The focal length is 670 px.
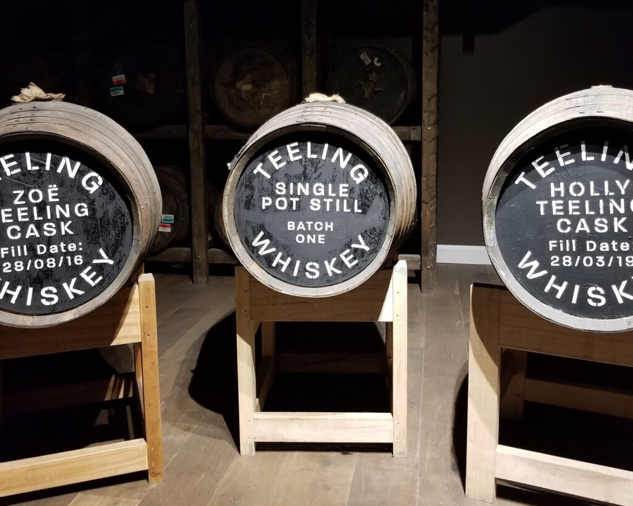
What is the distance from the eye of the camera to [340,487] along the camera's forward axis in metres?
2.17

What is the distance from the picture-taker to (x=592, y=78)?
4.61 meters

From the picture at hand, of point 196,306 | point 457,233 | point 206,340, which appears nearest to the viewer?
point 206,340

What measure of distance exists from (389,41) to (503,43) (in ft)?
2.64

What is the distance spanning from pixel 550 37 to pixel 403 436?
3.39m

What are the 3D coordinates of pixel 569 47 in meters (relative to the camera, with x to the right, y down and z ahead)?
(1.75, -1.42, 4.60)

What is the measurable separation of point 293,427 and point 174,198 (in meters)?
2.78

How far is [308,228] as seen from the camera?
2059 millimetres

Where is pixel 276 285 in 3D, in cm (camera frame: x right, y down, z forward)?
(-13, 10, 206)

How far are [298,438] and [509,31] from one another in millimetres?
3512

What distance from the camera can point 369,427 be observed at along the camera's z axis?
2.32 metres

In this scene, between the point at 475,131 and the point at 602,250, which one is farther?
the point at 475,131

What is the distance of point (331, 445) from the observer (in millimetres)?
2439

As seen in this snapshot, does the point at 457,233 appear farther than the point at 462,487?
Yes

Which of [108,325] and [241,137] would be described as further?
[241,137]

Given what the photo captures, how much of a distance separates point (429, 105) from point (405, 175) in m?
2.20

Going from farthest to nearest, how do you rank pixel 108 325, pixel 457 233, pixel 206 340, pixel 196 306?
pixel 457 233 > pixel 196 306 > pixel 206 340 > pixel 108 325

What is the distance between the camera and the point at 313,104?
87.0 inches

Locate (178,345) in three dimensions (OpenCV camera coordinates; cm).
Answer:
(-72, 48, 347)

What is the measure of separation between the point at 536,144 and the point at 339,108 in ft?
2.22

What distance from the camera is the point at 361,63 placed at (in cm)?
434

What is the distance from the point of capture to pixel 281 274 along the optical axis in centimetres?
207

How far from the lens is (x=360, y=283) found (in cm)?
202
